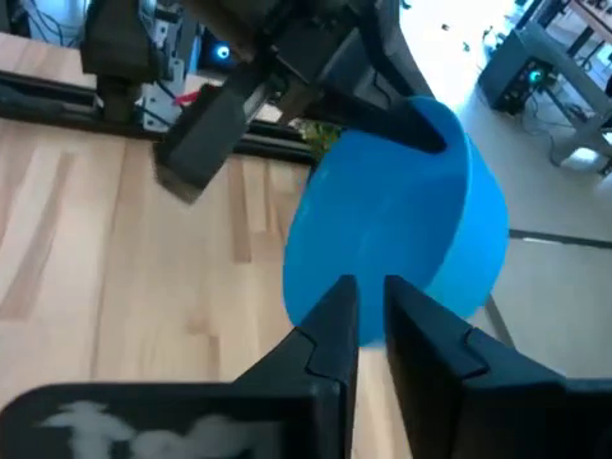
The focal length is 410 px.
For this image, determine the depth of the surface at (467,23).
416 centimeters
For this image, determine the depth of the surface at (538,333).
179 centimeters
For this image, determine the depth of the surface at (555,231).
237 centimeters
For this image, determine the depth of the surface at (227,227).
56 centimeters
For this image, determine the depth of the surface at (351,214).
23 centimeters
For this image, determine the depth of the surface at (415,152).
21 centimeters
